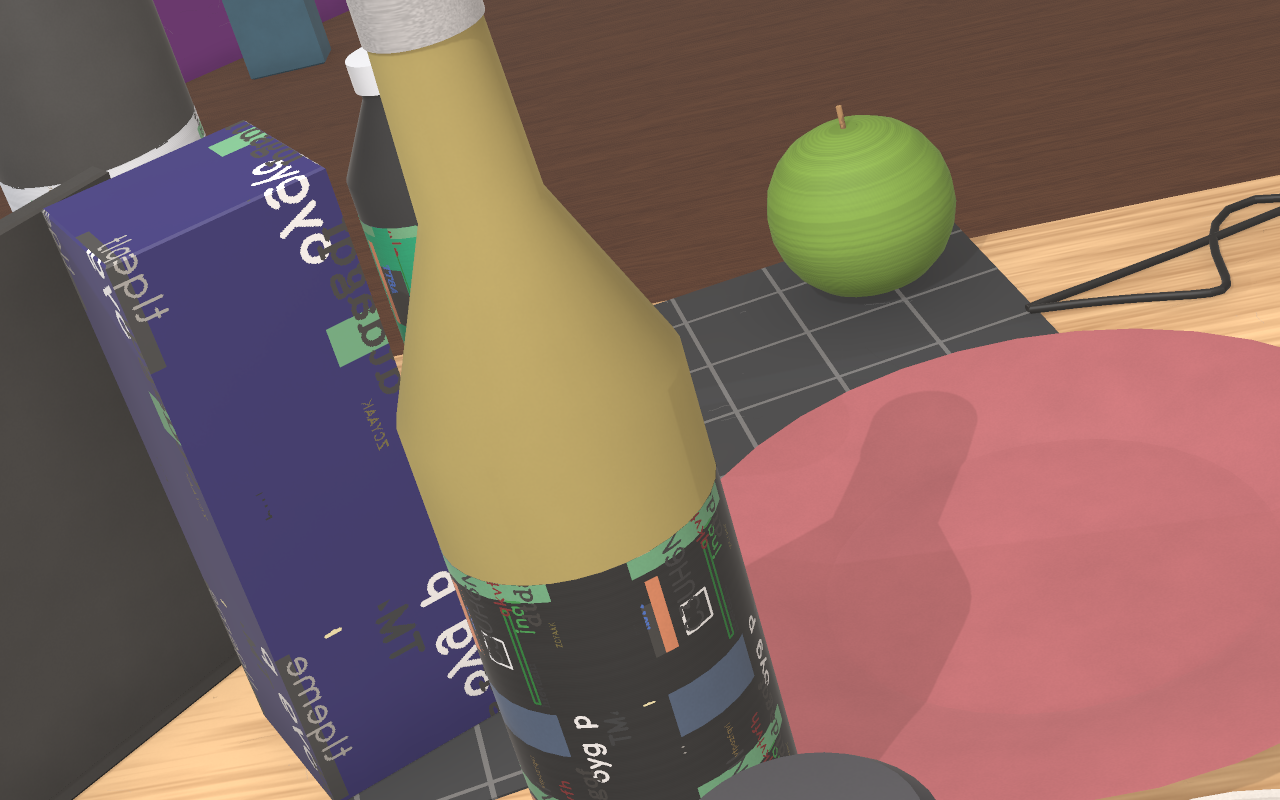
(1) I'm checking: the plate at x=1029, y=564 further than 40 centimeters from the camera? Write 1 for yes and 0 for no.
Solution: 1
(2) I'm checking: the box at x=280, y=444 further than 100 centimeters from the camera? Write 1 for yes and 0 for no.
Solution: 0
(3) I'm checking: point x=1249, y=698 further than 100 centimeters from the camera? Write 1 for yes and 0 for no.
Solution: 0
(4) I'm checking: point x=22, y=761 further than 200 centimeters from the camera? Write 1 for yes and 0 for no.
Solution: 0
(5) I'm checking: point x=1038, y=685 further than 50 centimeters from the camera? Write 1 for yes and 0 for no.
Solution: 1
